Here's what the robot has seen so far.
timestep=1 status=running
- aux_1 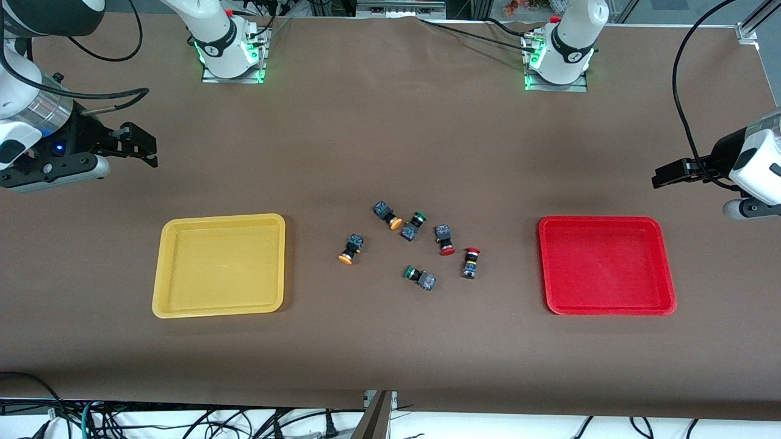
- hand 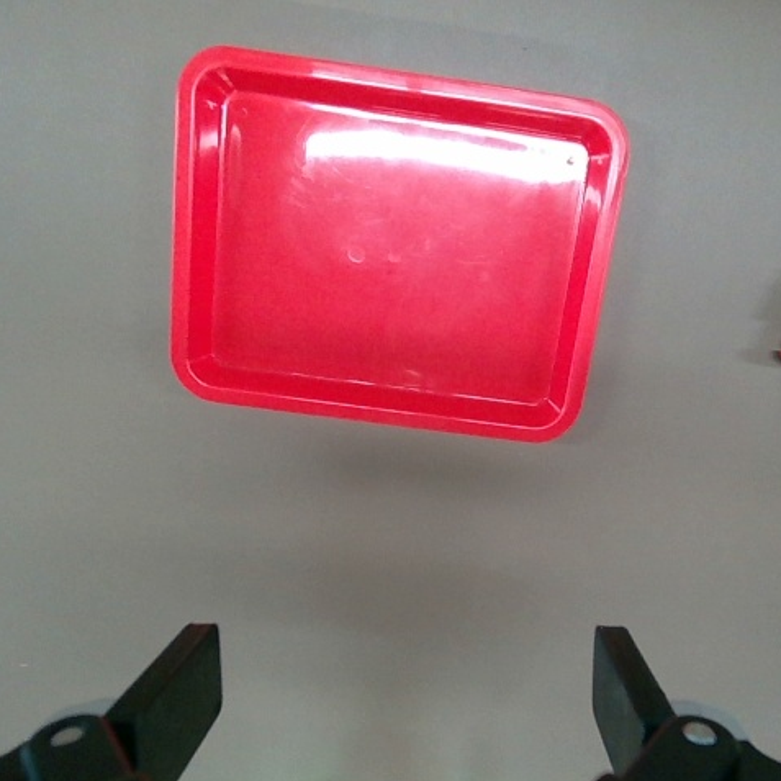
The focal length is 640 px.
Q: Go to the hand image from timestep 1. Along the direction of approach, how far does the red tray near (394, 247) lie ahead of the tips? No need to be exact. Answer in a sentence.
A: The red tray near (394, 247) lies ahead of the gripper tips, along the gripper axis, by 14 inches.
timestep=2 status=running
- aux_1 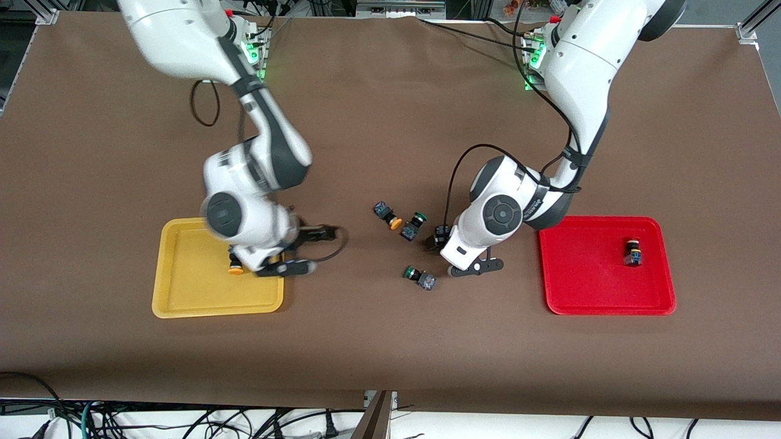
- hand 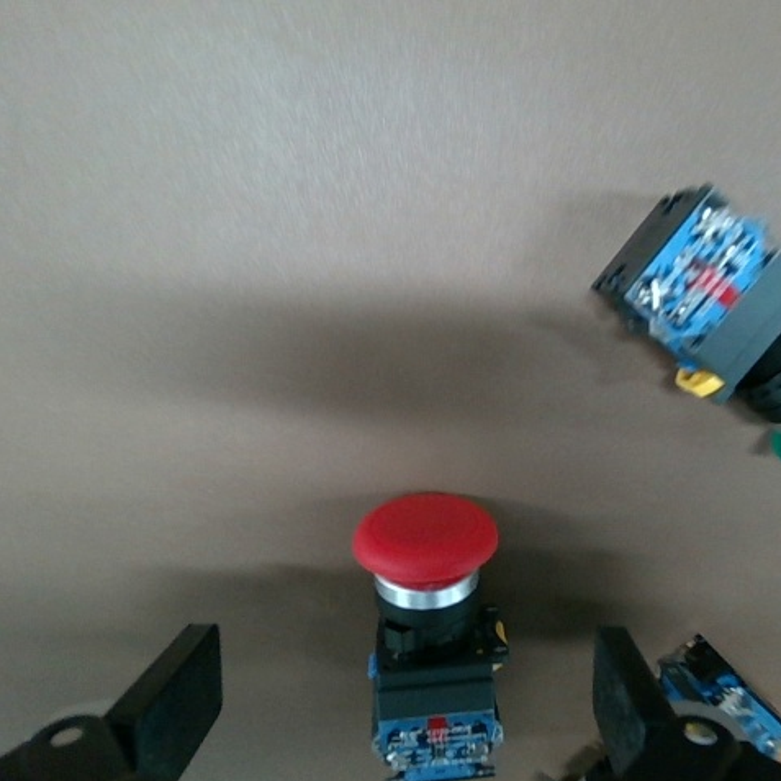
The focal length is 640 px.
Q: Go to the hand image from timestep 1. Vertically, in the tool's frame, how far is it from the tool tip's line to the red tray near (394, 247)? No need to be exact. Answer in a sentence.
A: Relative to where the jaws point in the wrist view, the red tray near (394, 247) is 6 inches up.
